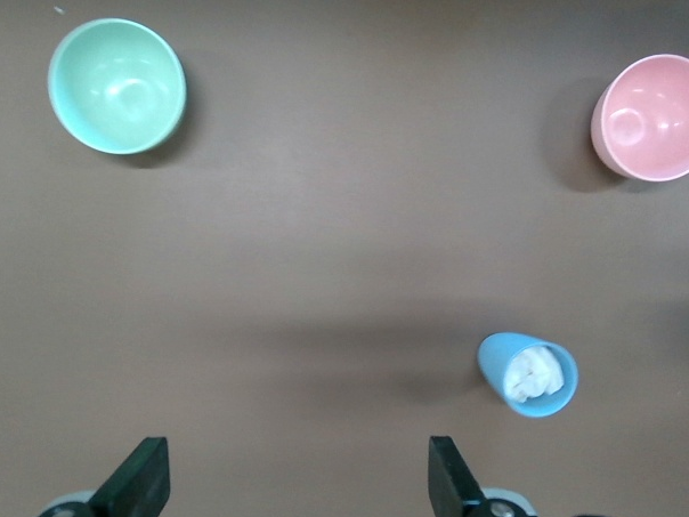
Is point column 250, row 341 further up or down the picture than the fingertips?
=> up
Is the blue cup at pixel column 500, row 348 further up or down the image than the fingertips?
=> up
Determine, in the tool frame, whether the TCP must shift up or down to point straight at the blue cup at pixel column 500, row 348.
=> down
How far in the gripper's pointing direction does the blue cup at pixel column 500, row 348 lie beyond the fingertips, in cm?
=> roughly 32.7 cm
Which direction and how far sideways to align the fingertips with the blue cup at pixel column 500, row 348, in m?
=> 0.203 m to the right
